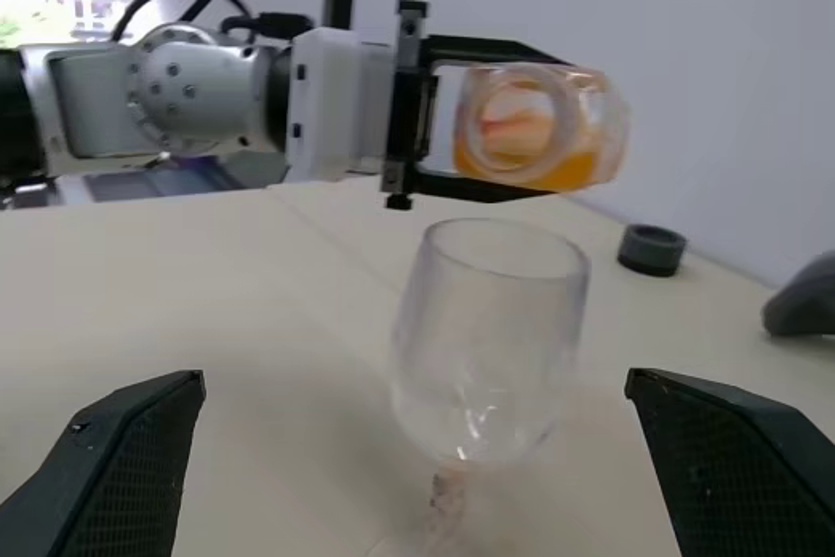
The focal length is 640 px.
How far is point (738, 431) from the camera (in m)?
0.076
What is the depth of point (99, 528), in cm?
6.6
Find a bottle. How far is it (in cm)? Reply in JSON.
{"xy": [538, 127], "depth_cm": 22.5}
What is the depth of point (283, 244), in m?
0.587
